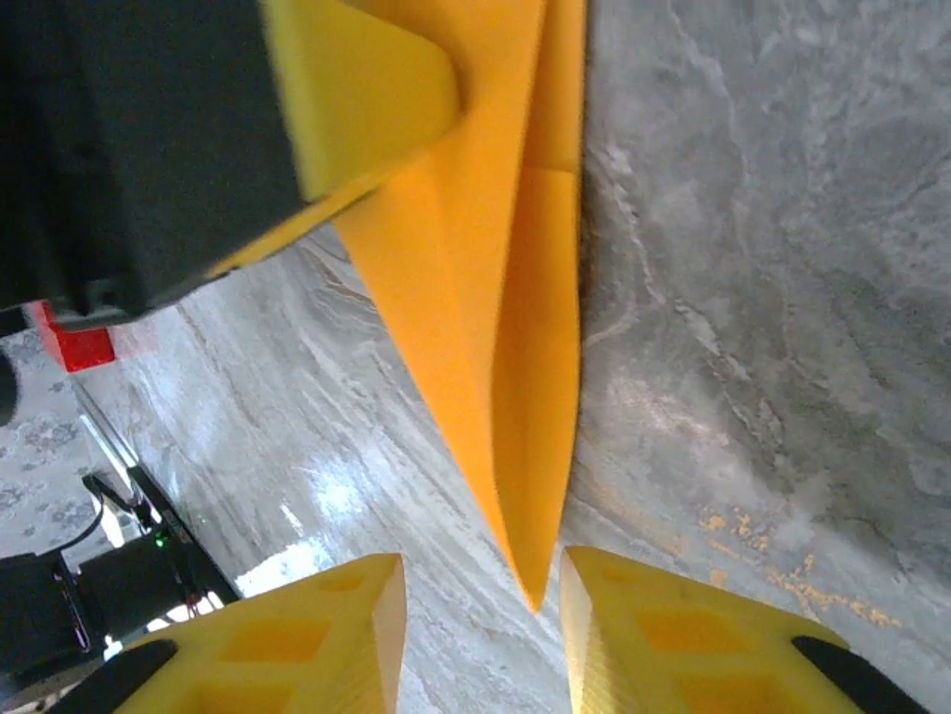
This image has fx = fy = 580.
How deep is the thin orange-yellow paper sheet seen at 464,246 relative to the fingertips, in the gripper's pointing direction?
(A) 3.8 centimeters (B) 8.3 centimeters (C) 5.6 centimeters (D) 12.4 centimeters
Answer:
(C)
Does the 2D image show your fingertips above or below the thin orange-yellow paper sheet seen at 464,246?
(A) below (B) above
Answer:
(A)
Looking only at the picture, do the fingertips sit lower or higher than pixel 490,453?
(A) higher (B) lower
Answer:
(B)
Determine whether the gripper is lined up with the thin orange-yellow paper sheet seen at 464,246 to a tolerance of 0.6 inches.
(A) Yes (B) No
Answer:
(B)
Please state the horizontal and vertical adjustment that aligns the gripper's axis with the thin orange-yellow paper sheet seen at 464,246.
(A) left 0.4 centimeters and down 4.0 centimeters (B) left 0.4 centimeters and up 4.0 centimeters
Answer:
(B)
